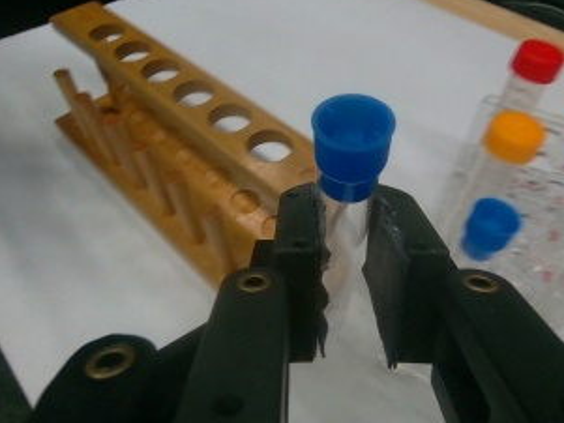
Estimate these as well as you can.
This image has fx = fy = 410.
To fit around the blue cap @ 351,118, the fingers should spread 12 millimeters.
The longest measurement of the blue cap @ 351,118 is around 20 millimeters.
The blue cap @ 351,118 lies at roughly 71 millimeters from the camera.
